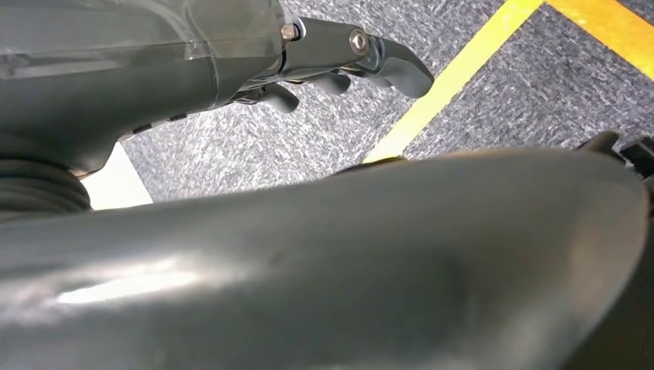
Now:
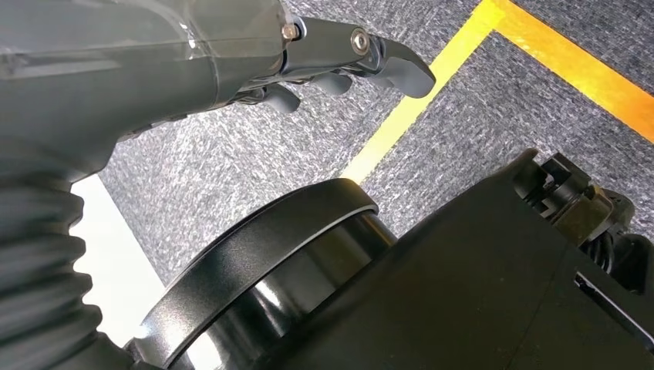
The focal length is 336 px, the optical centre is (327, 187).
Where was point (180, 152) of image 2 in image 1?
[204, 128]
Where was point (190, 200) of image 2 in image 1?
[212, 177]
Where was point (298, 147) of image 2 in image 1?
[323, 127]
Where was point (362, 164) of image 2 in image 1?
[390, 146]
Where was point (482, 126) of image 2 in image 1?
[523, 110]
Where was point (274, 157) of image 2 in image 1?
[298, 136]
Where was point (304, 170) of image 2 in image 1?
[328, 151]
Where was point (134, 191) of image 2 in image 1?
[158, 167]
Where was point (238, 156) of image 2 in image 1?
[261, 134]
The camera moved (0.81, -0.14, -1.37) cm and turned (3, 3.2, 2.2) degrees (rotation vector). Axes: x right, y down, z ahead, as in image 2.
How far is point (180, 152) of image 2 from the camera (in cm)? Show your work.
Match in image 1: (204, 128)
Lens distortion: small
Without the rotation = (204, 128) rotated by (-3, -3.2, -2.2) degrees = (181, 150)
Disparity in y = 150 − 152 = -2 px, too small to triangulate
Estimated depth ≈ 63.3 cm
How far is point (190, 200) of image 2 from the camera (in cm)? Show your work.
Match in image 1: (212, 177)
Lens distortion: small
Without the rotation = (212, 177) rotated by (-3, -3.2, -2.2) degrees = (191, 199)
Disparity in x = 191 − 190 = 1 px, too small to triangulate
Estimated depth ≈ 62.1 cm
